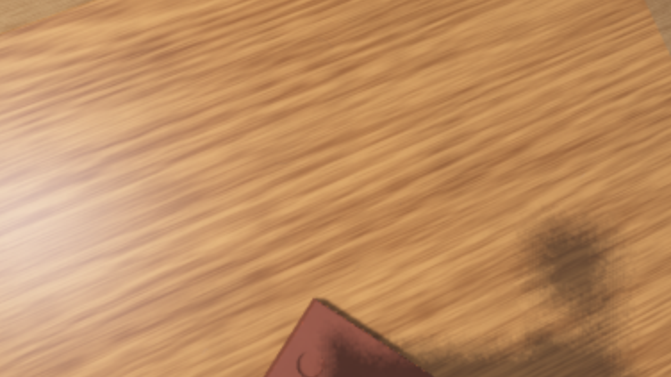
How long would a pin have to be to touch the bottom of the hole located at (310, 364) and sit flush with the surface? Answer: 0.3 cm
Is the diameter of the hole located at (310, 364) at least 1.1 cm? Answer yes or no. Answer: yes
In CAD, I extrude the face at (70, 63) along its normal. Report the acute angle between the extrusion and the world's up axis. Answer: 0 degrees
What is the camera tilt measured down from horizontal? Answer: 78 degrees
